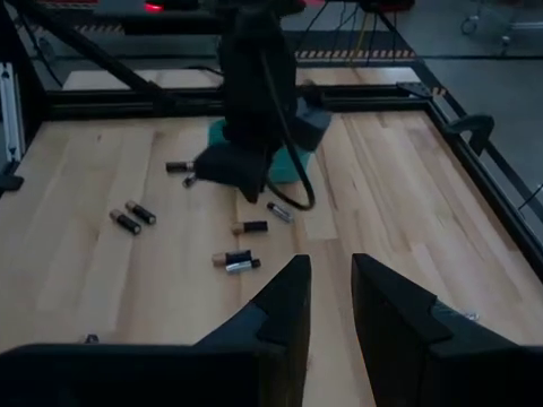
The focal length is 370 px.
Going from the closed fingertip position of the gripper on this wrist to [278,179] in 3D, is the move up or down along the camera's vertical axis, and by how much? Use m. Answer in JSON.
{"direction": "up", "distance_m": 0.056}

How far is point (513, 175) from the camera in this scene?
6.171ft

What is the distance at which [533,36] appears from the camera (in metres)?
3.165

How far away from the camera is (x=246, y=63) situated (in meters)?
0.282

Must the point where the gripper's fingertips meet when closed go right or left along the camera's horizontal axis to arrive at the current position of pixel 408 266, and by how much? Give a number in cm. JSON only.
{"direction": "right", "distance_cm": 16.3}

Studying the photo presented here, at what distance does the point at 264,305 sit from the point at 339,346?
1.172 ft

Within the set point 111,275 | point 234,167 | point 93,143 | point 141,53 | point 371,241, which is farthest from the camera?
point 141,53

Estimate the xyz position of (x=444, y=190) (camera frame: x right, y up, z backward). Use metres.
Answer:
(0.274, 0.021, -0.570)

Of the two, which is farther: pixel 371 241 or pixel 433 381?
pixel 371 241

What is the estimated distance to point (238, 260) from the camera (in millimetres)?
461

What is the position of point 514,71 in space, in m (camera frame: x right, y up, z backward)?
(1.882, 1.022, -2.736)

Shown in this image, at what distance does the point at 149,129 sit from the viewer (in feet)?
2.168

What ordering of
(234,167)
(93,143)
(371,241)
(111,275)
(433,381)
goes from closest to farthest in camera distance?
1. (433,381)
2. (234,167)
3. (111,275)
4. (371,241)
5. (93,143)

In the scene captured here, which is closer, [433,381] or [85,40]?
[433,381]

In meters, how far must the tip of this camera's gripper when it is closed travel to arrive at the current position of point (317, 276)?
0.358

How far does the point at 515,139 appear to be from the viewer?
83.39 inches

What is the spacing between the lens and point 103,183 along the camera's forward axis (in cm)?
56.4

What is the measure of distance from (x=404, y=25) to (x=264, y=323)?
3.772 metres

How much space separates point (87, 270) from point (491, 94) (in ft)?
9.253

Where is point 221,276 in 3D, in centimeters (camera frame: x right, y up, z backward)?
(-6.1, -9.0, -45.5)

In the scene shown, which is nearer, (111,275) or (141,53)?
(111,275)

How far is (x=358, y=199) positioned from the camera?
55.2 centimetres

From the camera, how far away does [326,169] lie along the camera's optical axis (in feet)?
1.964

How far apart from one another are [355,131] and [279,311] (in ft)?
2.100

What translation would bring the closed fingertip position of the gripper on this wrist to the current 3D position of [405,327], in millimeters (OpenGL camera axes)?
(8, -3, 42)

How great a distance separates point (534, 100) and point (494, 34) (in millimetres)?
1003

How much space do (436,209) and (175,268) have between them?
14.97 inches
